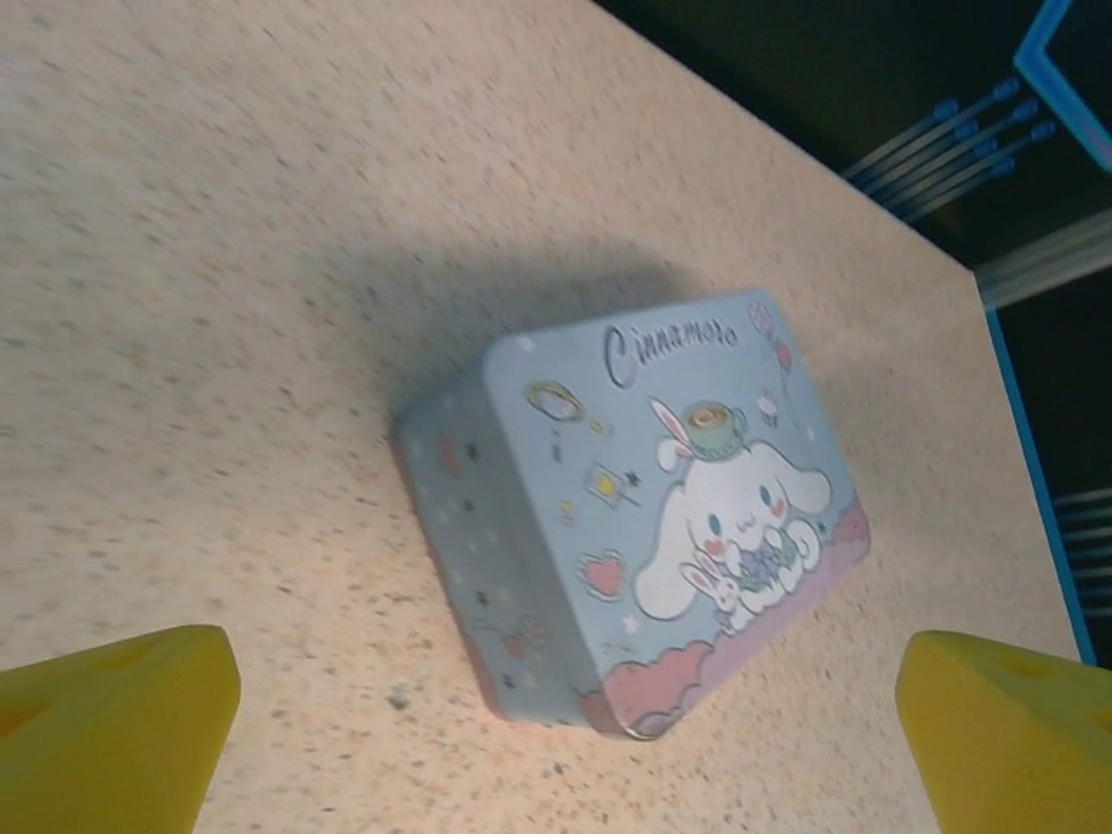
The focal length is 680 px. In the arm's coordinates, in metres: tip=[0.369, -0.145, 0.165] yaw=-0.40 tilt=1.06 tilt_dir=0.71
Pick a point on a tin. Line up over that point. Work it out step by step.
Tin: at (643, 504)
Spot straight below the gripper: (253, 690)
Gap right in the image ~ 0.092 m
Gap up in the image ~ 0.057 m
Image right, in the arm's axes = (cos(yaw), sin(yaw)) = (cos(-0.40), sin(-0.40)) = (0.921, -0.389)
Image up, in the arm's axes = (-sin(yaw), cos(yaw)) = (0.389, 0.921)
Move = gap right * image right + gap up * image up = 0.092 * (0.921, -0.389) + 0.057 * (0.389, 0.921) = (0.107, 0.017) m
New position = tip + move = (0.369, -0.145) + (0.107, 0.017) = (0.476, -0.128) m
Distance to move = sqrt(0.107**2 + 0.017**2) = 0.108 m
Lined up before moving (within 0.02 m)? 0.108 >= 0.02, so no
